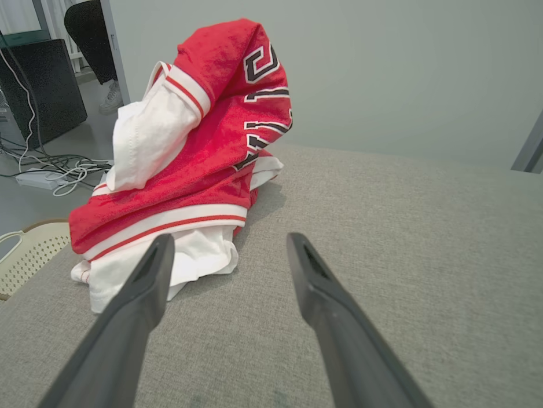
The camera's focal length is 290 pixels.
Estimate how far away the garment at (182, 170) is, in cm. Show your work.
Physical size: about 12.1 cm
Edges: (113, 137), (252, 203)
Size in the image = sqrt((252 - 113)^2 + (203 - 137)^2) = 154 px
Distance from the camera = focal length * physical size / size in the image = 290 * 12.1 / 154 = 22.8 cm
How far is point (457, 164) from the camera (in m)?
0.38
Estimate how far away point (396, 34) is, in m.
0.52
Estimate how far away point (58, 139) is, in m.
1.57
